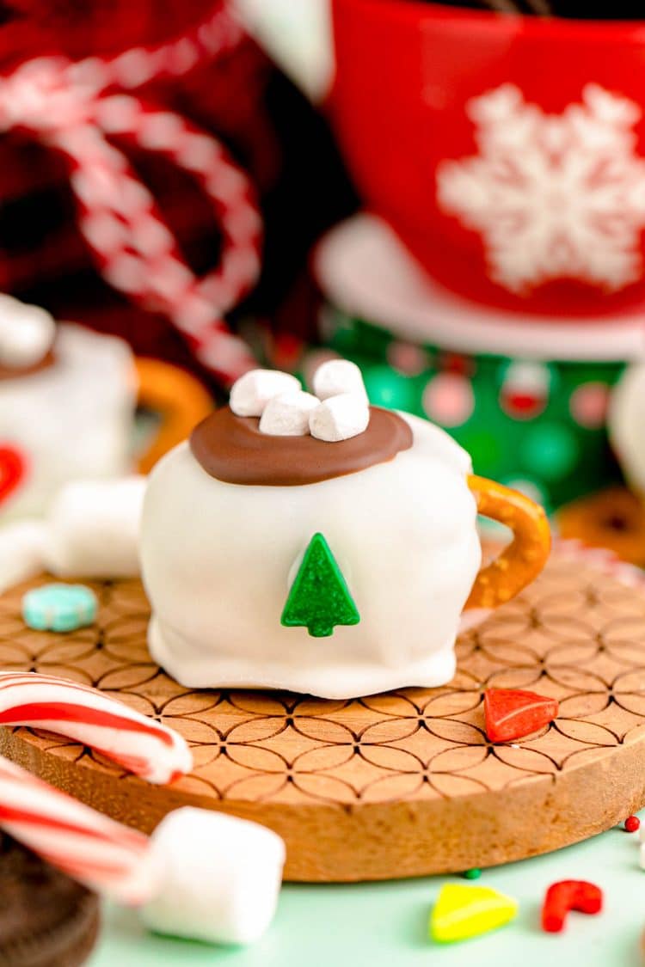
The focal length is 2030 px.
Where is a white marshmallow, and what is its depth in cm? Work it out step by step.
Position in the image: (214, 876)
Endpoints: (150, 859), (279, 888)
Span in the image = sqrt((279 - 150)^2 + (888 - 859)^2) = 132 px
Real span ≈ 1.5 cm
Depth = focal length * real span / span in the image = 2030 * 1.5 / 132 = 23.1 cm
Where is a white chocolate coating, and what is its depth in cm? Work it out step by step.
Position in the image: (261, 553)
Endpoints: (147, 590), (481, 553)
Span in the image = sqrt((481 - 147)^2 + (590 - 553)^2) = 336 px
Real span ≈ 4.1 cm
Depth = focal length * real span / span in the image = 2030 * 4.1 / 336 = 24.8 cm
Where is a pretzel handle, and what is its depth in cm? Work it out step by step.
Position in the image: (517, 551)
Endpoints: (506, 601), (512, 490)
Span in the image = sqrt((512 - 506)^2 + (601 - 490)^2) = 111 px
Real span ≈ 1.4 cm
Depth = focal length * real span / span in the image = 2030 * 1.4 / 111 = 25.6 cm
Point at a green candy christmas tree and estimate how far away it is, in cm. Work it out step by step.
Position in the image: (319, 594)
Endpoints: (318, 534), (320, 637)
Span in the image = sqrt((320 - 318)^2 + (637 - 534)^2) = 103 px
Real span ≈ 1.2 cm
Depth = focal length * real span / span in the image = 2030 * 1.2 / 103 = 23.7 cm
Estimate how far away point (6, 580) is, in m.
0.288
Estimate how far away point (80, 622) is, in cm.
27.2
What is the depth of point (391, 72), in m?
0.321
